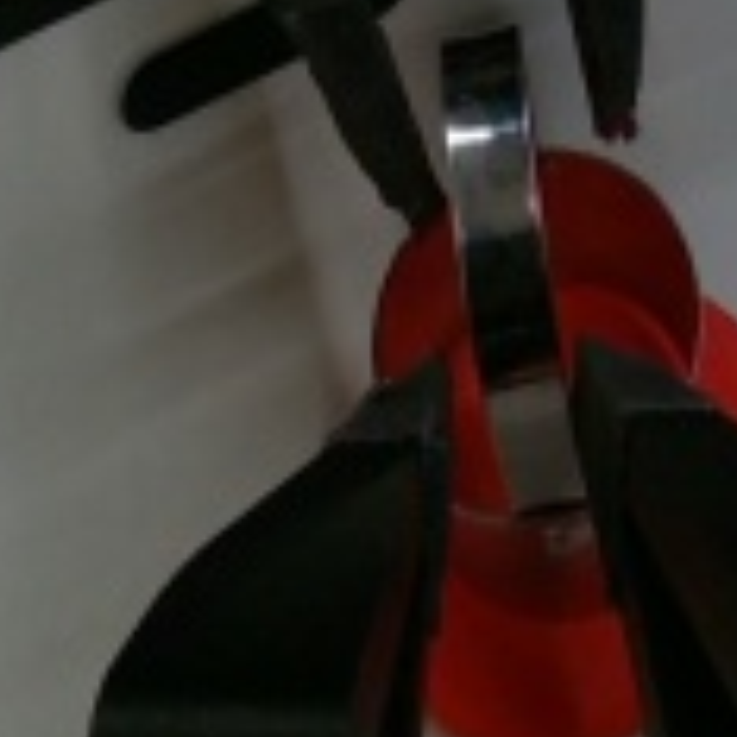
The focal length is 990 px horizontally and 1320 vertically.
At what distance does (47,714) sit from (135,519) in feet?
0.117

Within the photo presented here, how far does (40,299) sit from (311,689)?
21.1cm

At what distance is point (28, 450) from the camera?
249mm

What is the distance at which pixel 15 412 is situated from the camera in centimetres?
25.4

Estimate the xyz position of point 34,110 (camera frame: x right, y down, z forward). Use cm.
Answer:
(-9.8, -5.8, 29.7)

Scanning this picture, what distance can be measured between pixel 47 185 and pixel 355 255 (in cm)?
9.5

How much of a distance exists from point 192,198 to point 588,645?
0.141 metres

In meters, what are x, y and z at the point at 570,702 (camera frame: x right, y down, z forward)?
(0.038, 0.047, 0.187)

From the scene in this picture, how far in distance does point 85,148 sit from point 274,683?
0.762 feet

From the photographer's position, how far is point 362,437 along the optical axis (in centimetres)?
11.4

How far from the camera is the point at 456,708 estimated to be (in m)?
0.191

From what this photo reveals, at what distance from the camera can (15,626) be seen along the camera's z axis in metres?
0.230

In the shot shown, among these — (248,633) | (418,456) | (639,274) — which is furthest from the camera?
(639,274)

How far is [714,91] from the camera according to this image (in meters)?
0.243

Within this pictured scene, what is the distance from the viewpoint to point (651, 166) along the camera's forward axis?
0.238 metres

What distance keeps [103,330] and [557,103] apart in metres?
0.125

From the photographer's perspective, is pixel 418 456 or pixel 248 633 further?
pixel 418 456

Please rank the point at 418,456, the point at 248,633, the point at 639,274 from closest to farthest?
the point at 248,633
the point at 418,456
the point at 639,274

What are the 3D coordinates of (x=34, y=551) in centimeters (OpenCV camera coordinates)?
(-7.6, 3.1, 23.7)

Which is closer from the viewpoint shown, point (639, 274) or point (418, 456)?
point (418, 456)

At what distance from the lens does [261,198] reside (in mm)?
263

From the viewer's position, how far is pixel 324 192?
25.9cm

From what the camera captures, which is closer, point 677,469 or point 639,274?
point 677,469
